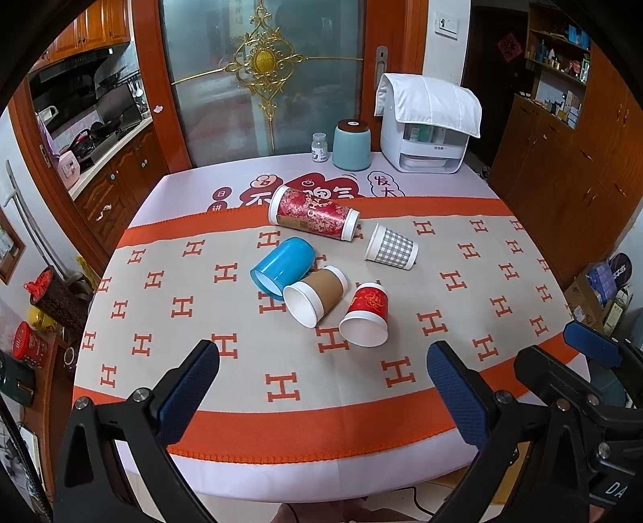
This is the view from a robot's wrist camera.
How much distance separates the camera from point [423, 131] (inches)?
22.7 inches
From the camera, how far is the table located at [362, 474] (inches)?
9.6 inches
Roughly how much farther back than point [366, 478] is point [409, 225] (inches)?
11.1 inches
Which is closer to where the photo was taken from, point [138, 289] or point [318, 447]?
point [318, 447]
